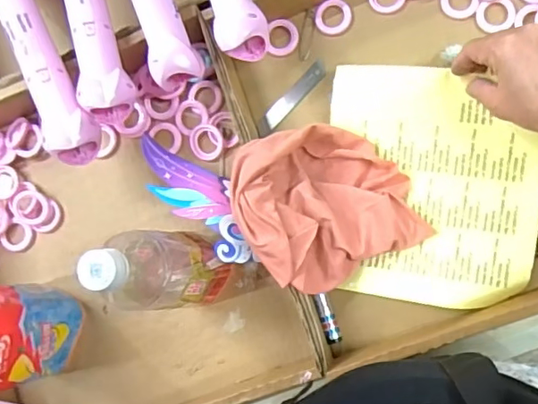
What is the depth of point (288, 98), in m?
0.57
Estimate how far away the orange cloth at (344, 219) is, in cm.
52.3
